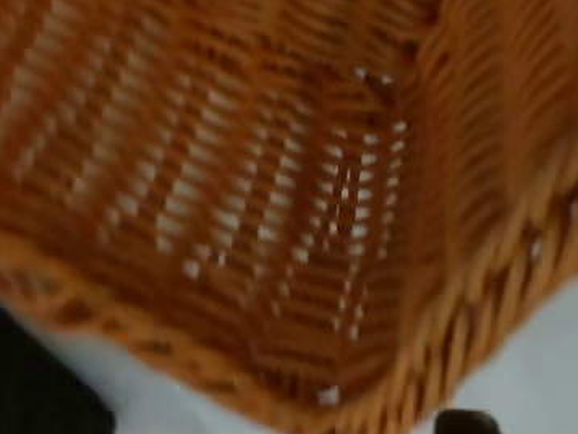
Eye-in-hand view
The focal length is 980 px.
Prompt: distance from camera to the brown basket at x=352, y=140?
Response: Estimated at 279 millimeters.

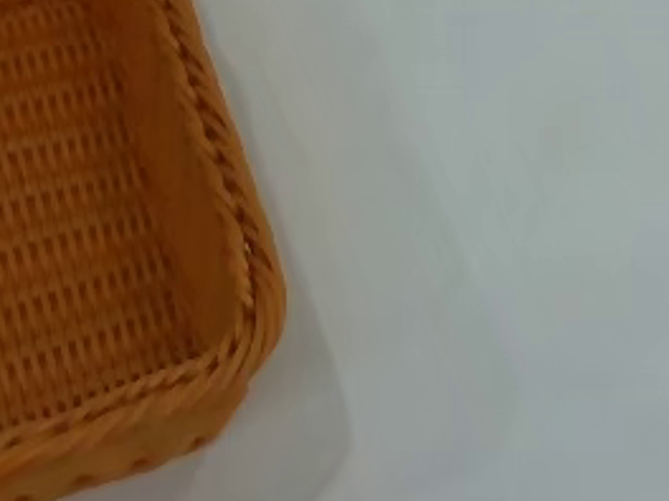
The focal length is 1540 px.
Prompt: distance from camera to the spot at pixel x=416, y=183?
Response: Estimated at 592 millimeters.

